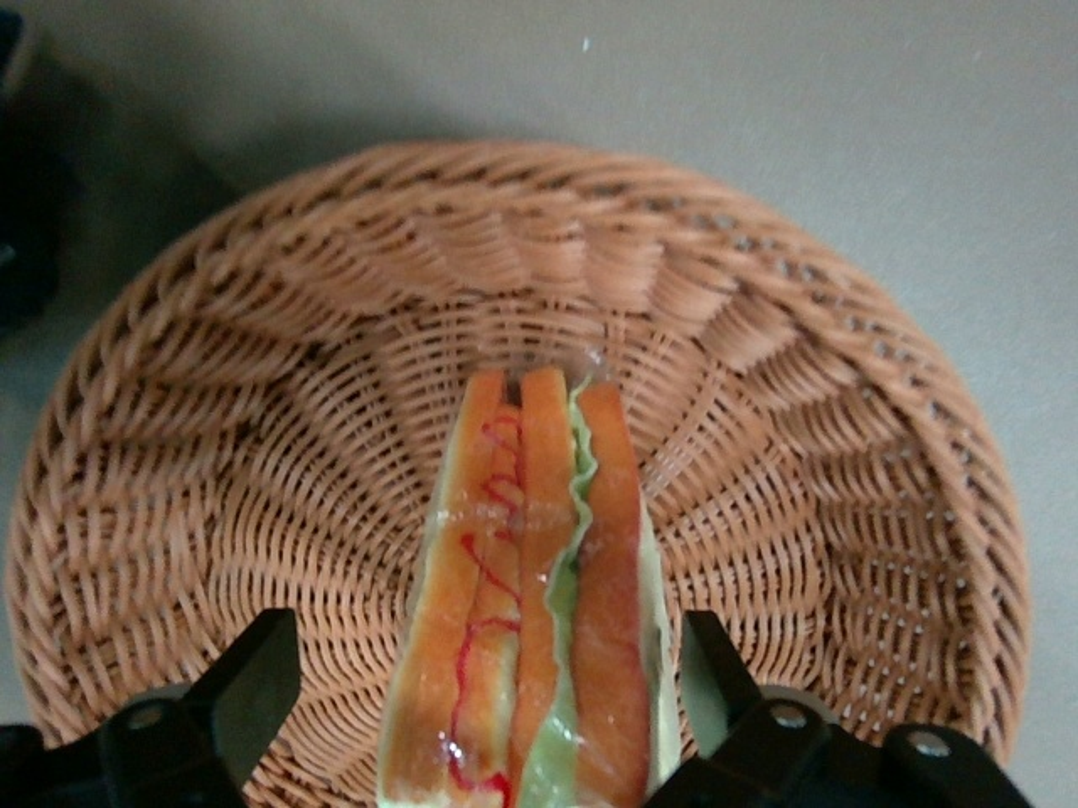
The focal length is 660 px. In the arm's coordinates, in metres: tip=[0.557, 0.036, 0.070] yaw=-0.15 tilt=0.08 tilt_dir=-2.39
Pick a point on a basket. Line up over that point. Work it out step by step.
Basket: at (233, 458)
Going straight down, the gripper lands at: (495, 621)
Error right in the image ≈ -0.096 m
Error up in the image ≈ 0.023 m
Image right, in the arm's axes = (cos(yaw), sin(yaw)) = (cos(-0.15), sin(-0.15)) = (0.989, -0.149)
Image up, in the arm's axes = (-sin(yaw), cos(yaw)) = (0.149, 0.989)
Move = error right × image right + error up × image up = -0.096 × (0.989, -0.149) + 0.023 × (0.149, 0.989) = (-0.092, 0.037) m
Goal = tip + move = (0.557, 0.036) + (-0.092, 0.037) = (0.465, 0.073) m
Distance to move = √((-0.092)² + 0.037²) = 0.099 m
Lined up before moving (within 0.02 m)? 0.099 ≥ 0.02, so no
